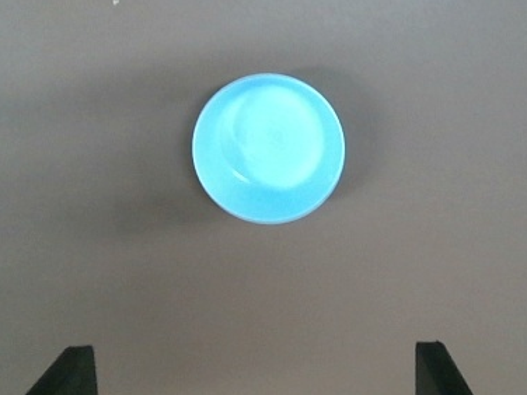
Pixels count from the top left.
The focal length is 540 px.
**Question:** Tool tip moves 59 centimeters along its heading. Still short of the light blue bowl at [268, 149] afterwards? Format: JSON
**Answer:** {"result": false}

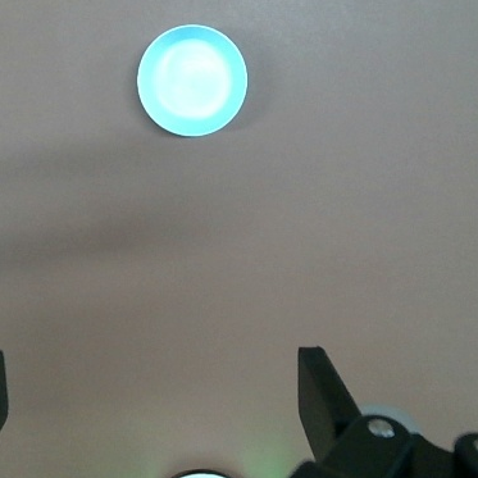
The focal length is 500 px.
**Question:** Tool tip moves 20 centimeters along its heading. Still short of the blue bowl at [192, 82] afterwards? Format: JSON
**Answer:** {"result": true}

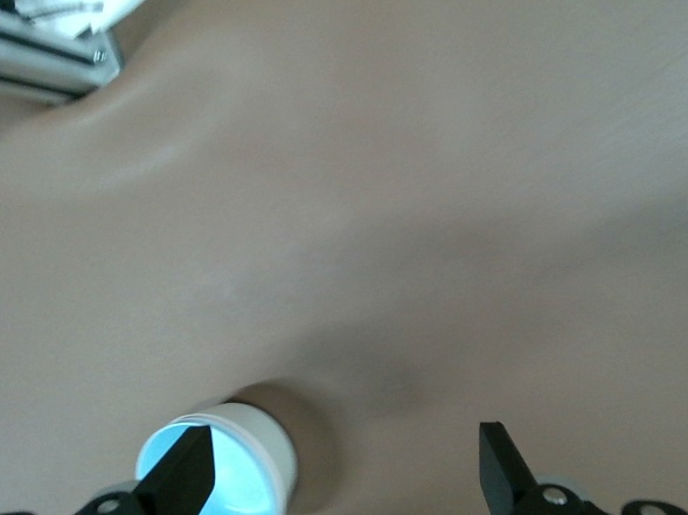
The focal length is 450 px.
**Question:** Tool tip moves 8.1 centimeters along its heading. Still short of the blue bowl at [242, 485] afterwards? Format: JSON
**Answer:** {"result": true}

